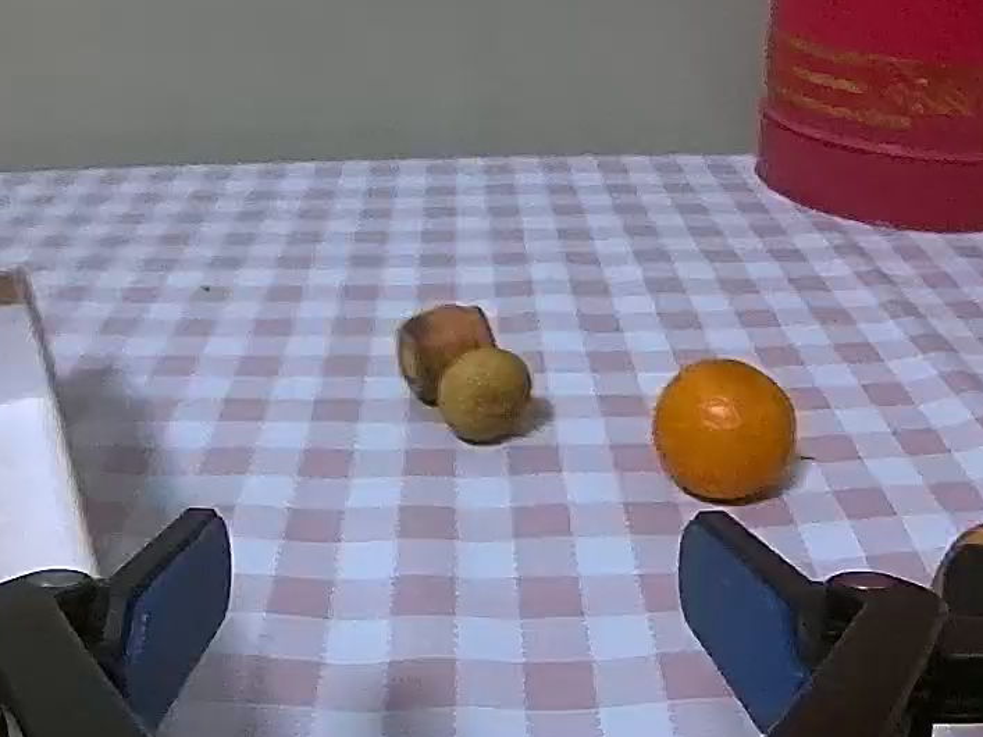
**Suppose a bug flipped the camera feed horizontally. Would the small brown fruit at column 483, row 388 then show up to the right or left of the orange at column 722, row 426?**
Right

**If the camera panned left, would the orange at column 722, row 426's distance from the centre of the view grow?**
Yes

